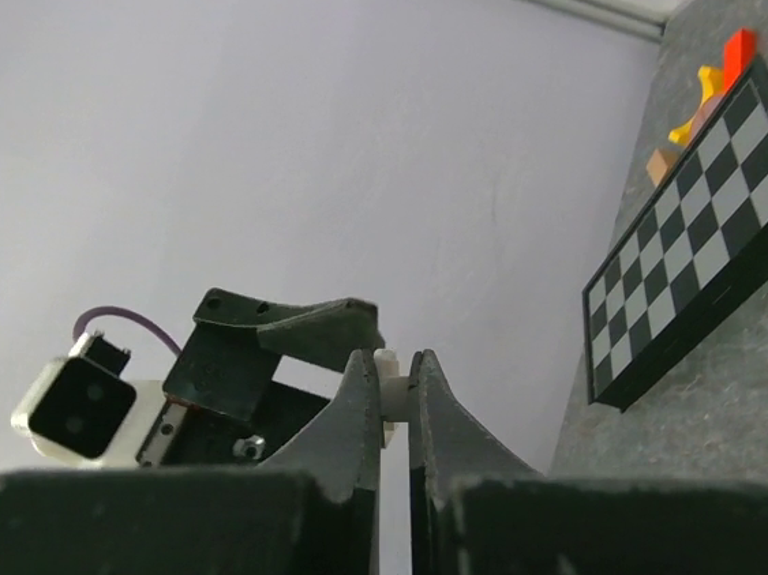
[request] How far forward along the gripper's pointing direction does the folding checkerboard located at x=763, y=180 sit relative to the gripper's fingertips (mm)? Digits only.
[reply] 248
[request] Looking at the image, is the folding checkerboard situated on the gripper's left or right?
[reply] right
